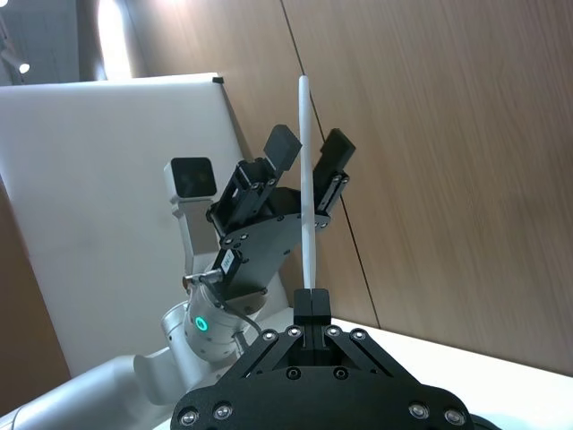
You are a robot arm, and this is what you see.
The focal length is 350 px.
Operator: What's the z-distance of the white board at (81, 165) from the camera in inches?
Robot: 30.9
